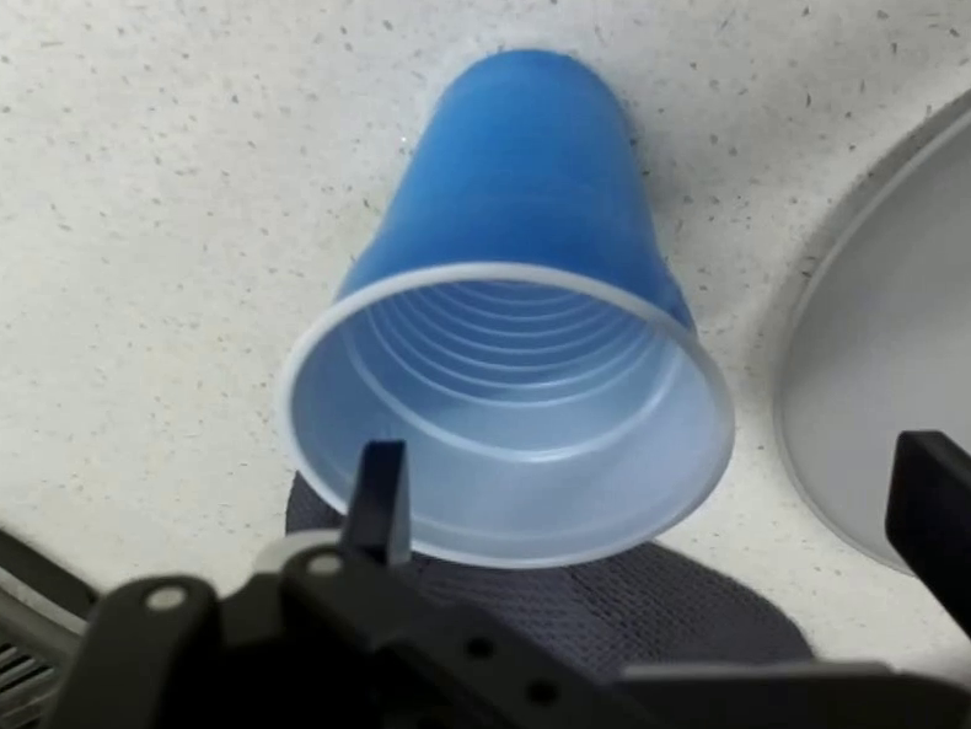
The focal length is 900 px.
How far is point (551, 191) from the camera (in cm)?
17.9
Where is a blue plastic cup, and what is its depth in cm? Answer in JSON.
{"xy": [503, 348], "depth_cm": 24.4}
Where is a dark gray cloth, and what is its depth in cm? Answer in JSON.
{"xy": [639, 606], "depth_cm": 38.0}
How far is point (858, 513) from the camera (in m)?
0.351
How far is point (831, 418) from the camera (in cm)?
32.3
